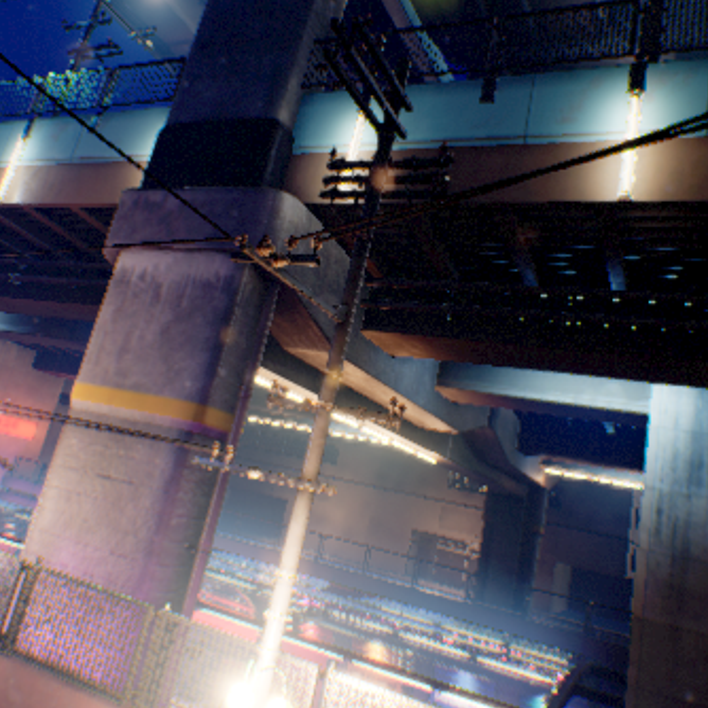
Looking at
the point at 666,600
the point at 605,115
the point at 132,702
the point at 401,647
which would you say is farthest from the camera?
the point at 401,647

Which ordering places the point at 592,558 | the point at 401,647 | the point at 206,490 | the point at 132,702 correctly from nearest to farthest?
the point at 132,702 → the point at 206,490 → the point at 401,647 → the point at 592,558

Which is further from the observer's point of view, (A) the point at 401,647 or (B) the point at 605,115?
(A) the point at 401,647

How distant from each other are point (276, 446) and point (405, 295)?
47.6 m

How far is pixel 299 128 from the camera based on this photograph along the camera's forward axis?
44.7 ft

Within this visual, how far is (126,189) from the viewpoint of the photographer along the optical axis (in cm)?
1538

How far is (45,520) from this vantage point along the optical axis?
12.6 metres

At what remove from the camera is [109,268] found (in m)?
19.4

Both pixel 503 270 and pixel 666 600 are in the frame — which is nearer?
pixel 503 270

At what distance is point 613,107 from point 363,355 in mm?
7682

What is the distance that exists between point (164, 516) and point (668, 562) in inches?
473

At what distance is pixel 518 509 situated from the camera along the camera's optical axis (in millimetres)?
38958

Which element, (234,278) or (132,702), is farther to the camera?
(234,278)

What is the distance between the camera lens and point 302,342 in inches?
588

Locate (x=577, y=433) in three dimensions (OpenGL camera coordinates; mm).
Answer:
(9487, -3224, -29208)

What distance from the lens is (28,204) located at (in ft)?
55.0

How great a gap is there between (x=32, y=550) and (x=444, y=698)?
2192 cm

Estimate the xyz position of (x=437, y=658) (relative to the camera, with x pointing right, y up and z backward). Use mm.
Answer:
(3526, -12636, -29935)

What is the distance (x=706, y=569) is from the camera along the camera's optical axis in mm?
16338

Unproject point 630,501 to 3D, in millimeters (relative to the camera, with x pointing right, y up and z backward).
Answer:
(18851, -9783, -47339)

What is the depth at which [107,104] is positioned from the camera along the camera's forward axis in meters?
16.4

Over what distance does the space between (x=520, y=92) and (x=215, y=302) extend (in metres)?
6.65

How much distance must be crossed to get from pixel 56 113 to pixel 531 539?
32.0m
